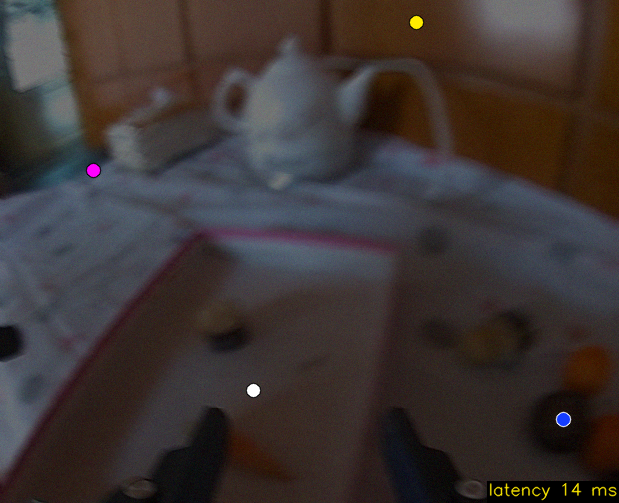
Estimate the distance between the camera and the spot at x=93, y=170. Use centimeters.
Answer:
70.2cm.
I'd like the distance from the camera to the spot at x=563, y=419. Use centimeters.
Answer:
17.2cm.
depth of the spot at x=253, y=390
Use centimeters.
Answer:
22.8cm.
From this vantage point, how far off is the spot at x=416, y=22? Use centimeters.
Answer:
43.9cm.
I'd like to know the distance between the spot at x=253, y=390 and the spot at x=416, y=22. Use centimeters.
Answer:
49.4cm.
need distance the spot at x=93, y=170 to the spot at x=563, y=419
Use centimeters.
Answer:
85.3cm.
